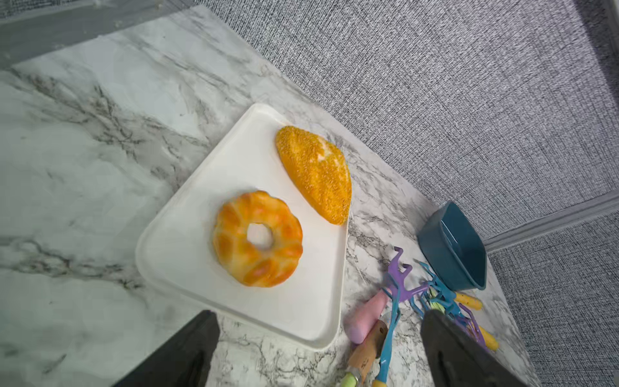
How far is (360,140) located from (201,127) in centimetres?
42.8

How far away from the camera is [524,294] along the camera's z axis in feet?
2.29

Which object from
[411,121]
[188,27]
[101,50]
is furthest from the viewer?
[411,121]

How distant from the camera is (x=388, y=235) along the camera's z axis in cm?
43.7

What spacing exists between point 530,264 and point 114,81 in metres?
1.10

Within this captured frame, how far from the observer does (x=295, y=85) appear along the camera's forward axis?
498 mm

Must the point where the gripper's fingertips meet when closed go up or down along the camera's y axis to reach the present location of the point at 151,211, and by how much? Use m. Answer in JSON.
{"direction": "up", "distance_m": 0.038}

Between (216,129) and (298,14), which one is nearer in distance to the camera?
(216,129)

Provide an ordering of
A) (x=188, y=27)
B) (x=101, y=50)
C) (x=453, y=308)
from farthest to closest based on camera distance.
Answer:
(x=453, y=308) > (x=188, y=27) > (x=101, y=50)

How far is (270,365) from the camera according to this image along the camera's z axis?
0.665ft

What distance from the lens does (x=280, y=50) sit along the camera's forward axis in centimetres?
47.9

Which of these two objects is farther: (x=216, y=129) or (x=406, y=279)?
(x=406, y=279)

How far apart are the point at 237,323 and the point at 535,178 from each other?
2.754 feet

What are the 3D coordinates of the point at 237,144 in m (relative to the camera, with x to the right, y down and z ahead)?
(-0.111, -0.069, 0.305)

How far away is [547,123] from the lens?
1.736 feet

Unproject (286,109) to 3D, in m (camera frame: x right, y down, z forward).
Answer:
(-0.060, -0.162, 0.430)

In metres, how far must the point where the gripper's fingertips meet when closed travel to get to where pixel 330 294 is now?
0.20

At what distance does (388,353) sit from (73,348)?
287mm

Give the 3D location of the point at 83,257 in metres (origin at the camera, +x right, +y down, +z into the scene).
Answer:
(-0.175, 0.043, 0.162)

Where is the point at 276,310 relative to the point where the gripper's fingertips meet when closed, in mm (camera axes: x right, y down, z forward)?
(-42, 62, 134)

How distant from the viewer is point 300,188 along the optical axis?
12.80 inches

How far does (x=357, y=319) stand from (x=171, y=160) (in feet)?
0.92

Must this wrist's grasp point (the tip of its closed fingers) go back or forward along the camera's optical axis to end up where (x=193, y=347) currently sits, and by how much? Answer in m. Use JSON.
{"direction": "back", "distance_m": 0.017}

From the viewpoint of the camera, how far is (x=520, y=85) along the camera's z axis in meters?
0.49

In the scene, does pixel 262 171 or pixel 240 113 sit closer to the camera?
pixel 262 171

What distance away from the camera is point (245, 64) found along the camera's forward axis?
1.366 ft

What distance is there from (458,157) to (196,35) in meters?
0.68
